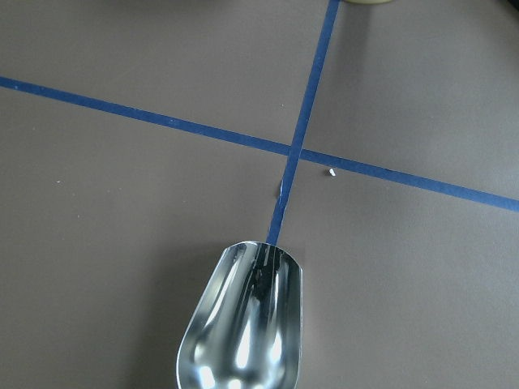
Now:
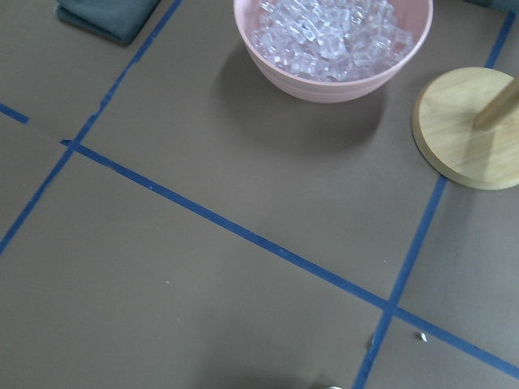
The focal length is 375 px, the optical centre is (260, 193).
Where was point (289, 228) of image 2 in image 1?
[174, 94]
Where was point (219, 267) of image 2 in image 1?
[109, 153]
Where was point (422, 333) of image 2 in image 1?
[331, 169]
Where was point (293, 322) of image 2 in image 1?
[197, 190]
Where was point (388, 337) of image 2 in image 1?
[296, 181]
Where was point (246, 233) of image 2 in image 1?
[130, 111]
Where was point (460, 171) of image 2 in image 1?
out of view
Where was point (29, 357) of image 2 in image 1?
out of view
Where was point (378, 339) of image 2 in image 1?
[286, 185]
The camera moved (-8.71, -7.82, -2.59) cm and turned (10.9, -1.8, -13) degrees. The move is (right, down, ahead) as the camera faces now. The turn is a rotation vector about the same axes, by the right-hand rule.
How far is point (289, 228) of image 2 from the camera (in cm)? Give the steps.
Match in image 1: (174, 94)
Lens distortion: small
Without the rotation = (174, 94) rotated by (-10.9, 1.8, 13) degrees = (205, 153)
Disparity in x = 205 - 289 = -84 px
Pixels from centre = 205 - 260 = -55 px
Depth = (focal length * move right - pixels from centre * move ahead) / disparity = (375 * (-8.71) - (-55) * (-2.59)) / (-84) = (-3266.25 - 142.45) / (-84) = -3408.7 / (-84) = 40.6 cm
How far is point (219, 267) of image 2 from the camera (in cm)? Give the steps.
Match in image 1: (109, 153)
Lens distortion: small
Without the rotation = (109, 153) rotated by (-10.9, 1.8, 13) degrees = (128, 193)
Disparity in x = 128 - 219 = -91 px
Pixels from centre = 128 - 260 = -132 px
Depth = (focal length * move right - pixels from centre * move ahead) / disparity = (375 * (-8.71) - (-132) * (-2.59)) / (-91) = (-3266.25 - 341.88) / (-91) = -3608.13 / (-91) = 39.6 cm
